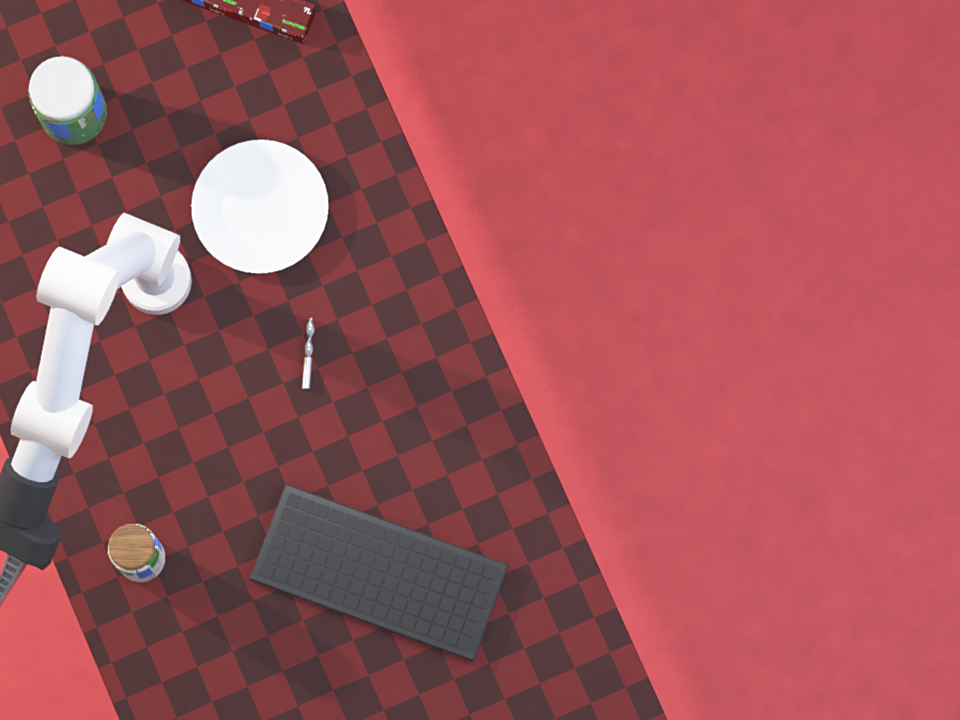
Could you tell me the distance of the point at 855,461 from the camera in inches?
188.16

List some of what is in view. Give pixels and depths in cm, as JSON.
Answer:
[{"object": "plate", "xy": [259, 206], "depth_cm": 408.2}]

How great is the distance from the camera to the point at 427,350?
4.052m

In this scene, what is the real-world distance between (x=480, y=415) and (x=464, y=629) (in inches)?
10.89

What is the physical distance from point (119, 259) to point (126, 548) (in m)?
0.395

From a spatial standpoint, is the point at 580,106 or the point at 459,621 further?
the point at 580,106

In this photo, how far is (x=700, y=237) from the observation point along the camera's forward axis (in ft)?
15.885

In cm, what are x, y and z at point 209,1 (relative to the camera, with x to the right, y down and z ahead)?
(-35.1, -46.5, 409.6)

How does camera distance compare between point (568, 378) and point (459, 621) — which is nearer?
point (459, 621)

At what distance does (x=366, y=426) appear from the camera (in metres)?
4.034

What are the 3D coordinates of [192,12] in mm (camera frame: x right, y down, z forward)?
(-376, -454, 4133)

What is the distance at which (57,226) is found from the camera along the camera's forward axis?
13.387 ft

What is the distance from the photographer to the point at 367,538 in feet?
13.103

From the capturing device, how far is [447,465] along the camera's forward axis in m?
4.025

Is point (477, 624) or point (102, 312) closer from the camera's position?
point (102, 312)

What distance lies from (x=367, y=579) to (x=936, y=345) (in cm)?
121.4

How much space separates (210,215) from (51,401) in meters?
0.522

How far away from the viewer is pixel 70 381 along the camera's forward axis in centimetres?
362.1
